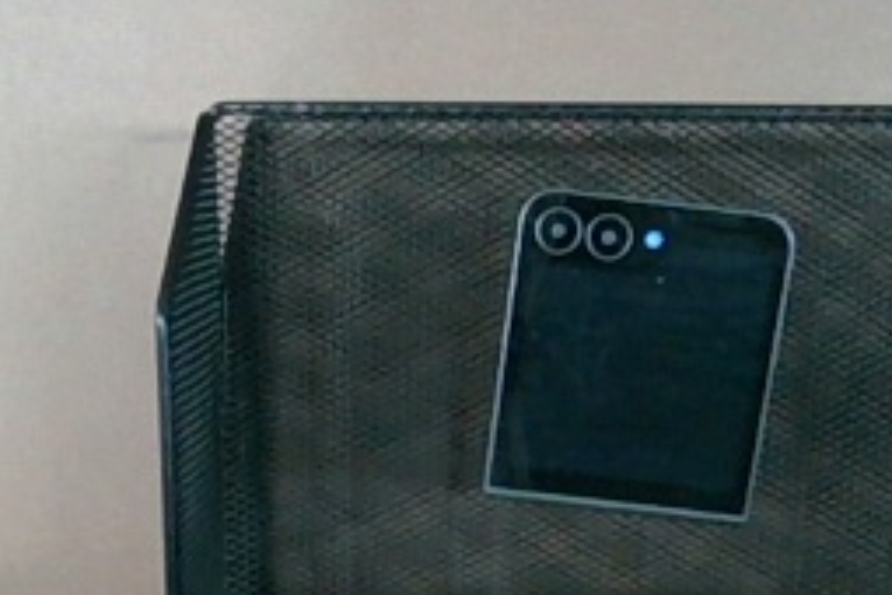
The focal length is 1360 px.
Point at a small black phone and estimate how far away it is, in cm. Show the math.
Location: (648, 302)
Opposite edges: (621, 506), (659, 200)
Apparent span = sqrt((659 - 621)^2 + (506 - 200)^2) = 308 px
Actual span ≈ 8.1 cm
Distance = focal length * actual span / apparent span = 1360 * 8.1 / 308 = 35.8 cm
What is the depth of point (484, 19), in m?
0.42
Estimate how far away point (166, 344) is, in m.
0.32
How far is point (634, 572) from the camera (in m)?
0.45
